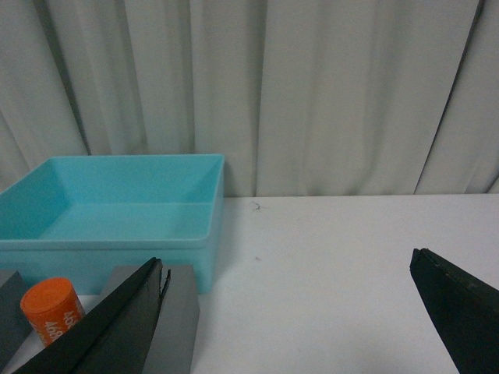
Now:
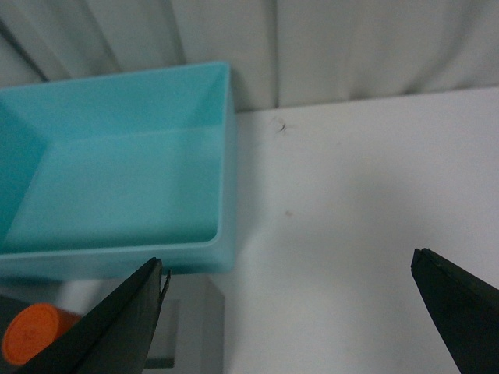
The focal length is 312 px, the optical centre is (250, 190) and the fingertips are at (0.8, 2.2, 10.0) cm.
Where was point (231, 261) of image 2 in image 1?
[210, 280]
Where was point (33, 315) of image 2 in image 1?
[52, 283]
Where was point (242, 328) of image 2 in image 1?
[212, 333]
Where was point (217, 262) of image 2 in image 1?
[200, 270]
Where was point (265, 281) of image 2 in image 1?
[234, 301]
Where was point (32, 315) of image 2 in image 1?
[51, 283]
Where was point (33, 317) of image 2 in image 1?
[52, 284]
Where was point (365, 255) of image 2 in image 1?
[315, 287]
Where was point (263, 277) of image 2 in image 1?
[233, 299]
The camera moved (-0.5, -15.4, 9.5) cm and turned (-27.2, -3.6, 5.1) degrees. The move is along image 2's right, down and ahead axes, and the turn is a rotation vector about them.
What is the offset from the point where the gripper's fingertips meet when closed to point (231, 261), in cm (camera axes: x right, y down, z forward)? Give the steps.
In image 1: (210, 280)
Lens distortion: small
With the camera's turn undone = (210, 280) rotated by (27.2, 3.6, -5.1) degrees = (232, 131)
Parallax in y = 131 − 261 = -130 px
Pixels from centre = 131 − 190 = -59 px
Depth = (focal length × move down − pixels from centre × move ahead) ÷ parallax = (312 × (-15.4) − (-59) × 9.5) ÷ (-130) = (-4804.8 − (-560.5)) ÷ (-130) = -4244.3 ÷ (-130) = 32.6 cm
Right of the camera = (x − centre x) × depth ÷ focal length = (231 − 250) × 32.6 ÷ 312 = -2.0 cm
Down from the camera = (y − centre y) × depth ÷ focal length = (261 − 190) × 32.6 ÷ 312 = 7.4 cm
From the fingertips = (right, down, depth) − fingertips = (-2.0, 7.4, 32.6) − (0.8, 2.2, 10.0) = (-2.8, 5.2, 22.6) cm
Between the fingers? no
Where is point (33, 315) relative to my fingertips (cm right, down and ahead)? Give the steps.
In image 1: (52, 283)
Lens distortion: small
With the camera's turn undone = (52, 283) rotated by (27.2, 3.6, -5.1) degrees = (87, 146)
Parallax in y = 146 − 315 = -169 px
Pixels from centre = 146 − 190 = -44 px
Depth = (focal length × move down − pixels from centre × move ahead) ÷ parallax = (312 × (-15.4) − (-44) × 9.5) ÷ (-169) = (-4804.8 − (-418)) ÷ (-169) = -4386.8 ÷ (-169) = 26.0 cm
Right of the camera ≈ -18.4 cm
Down from the camera ≈ 10.5 cm
From the fingertips = (right, down, depth) − fingertips = (-18.4, 10.5, 26.0) − (0.8, 2.2, 10.0) = (-19.2, 8.3, 16.0) cm
Between the fingers? no
